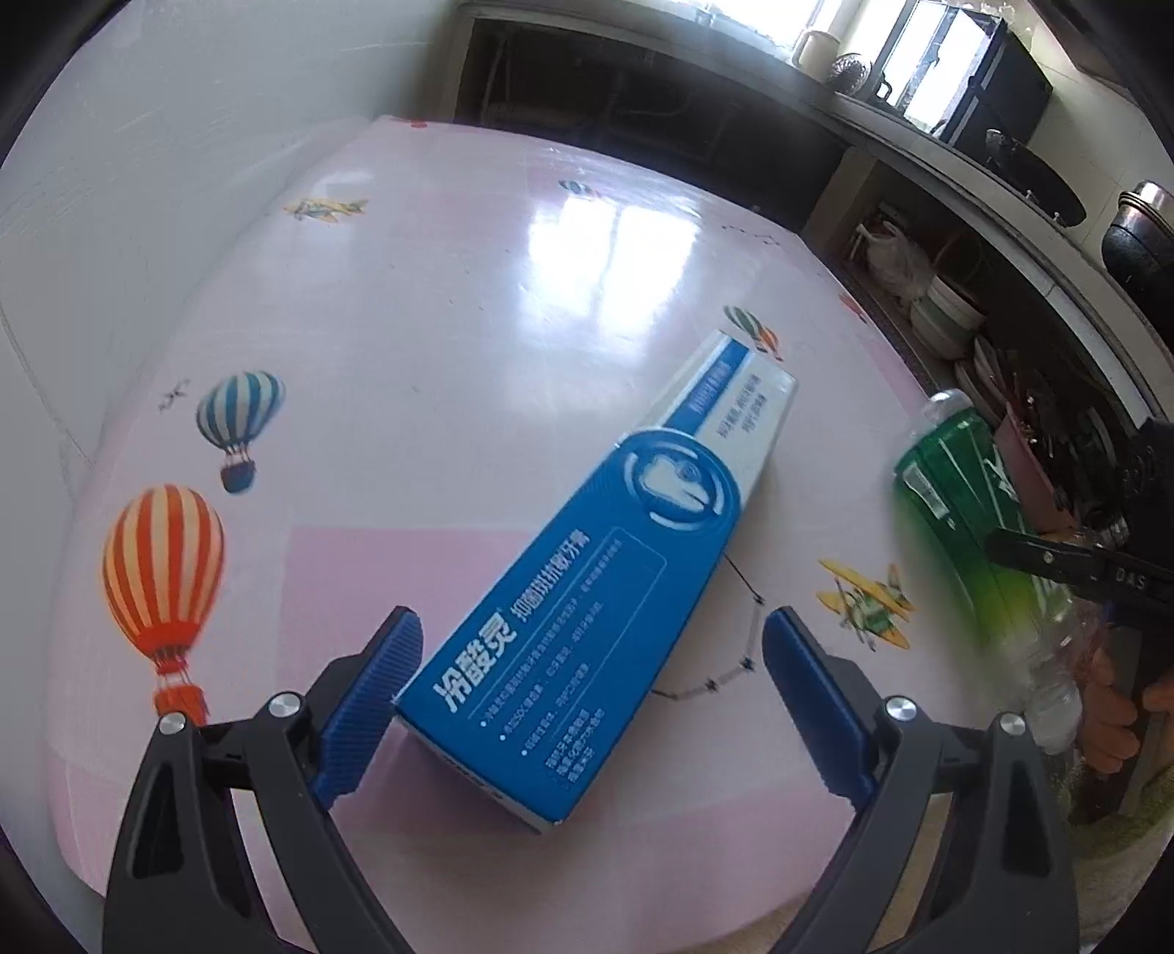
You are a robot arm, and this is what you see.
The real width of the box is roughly 1.7 inches.
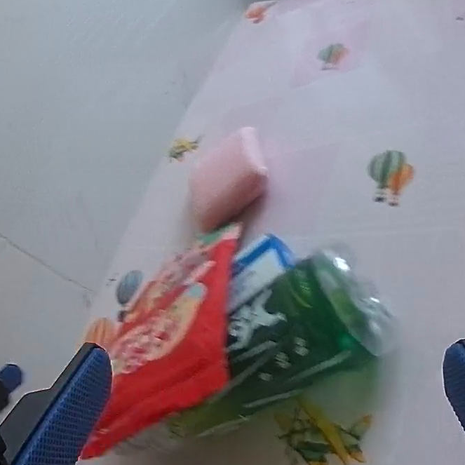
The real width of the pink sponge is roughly 3.2 inches.
